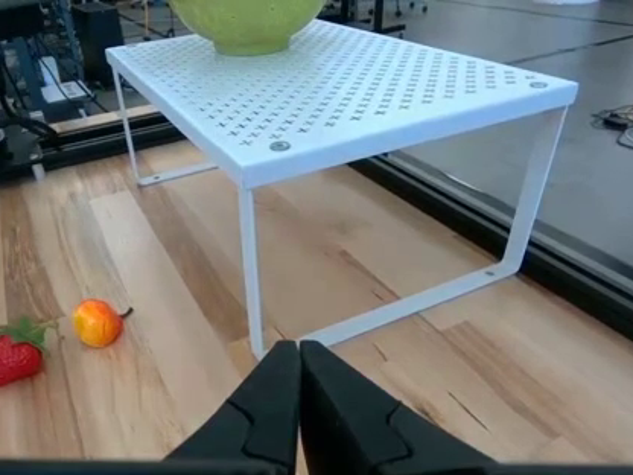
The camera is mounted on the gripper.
On which side of the small round orange fruit near <96, 320>, right or left as the camera sees it, should a brace go so it doesn't tip when the gripper pulls it sideways? -> right
With columns numbered from the left edge, is the column shift that would bring the small round orange fruit near <96, 320> to the centre positive or negative? -> positive
If this photo were flipped left-to-right, on which side would the strawberry near <15, 350> appear, left or right? -> right
